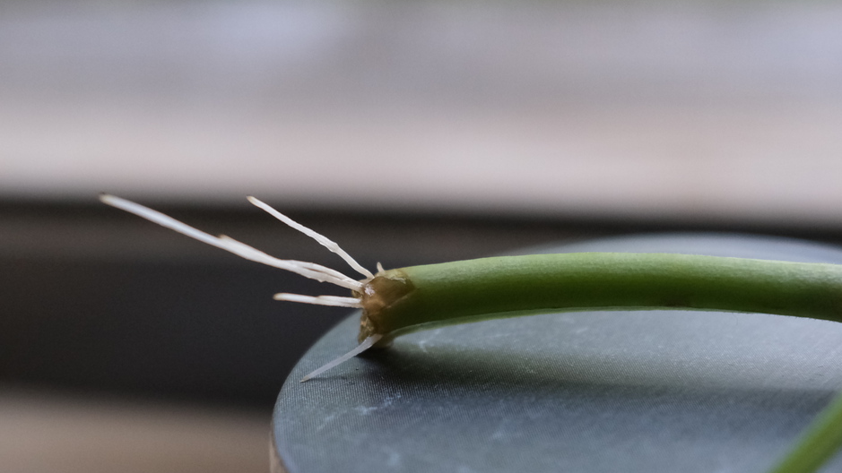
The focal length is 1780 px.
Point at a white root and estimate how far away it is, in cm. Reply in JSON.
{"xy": [274, 262], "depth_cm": 16.7}
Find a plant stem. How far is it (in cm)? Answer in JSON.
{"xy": [611, 286], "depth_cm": 16.1}
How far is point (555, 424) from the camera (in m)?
0.153
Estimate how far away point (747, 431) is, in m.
0.150
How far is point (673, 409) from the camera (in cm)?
15.4
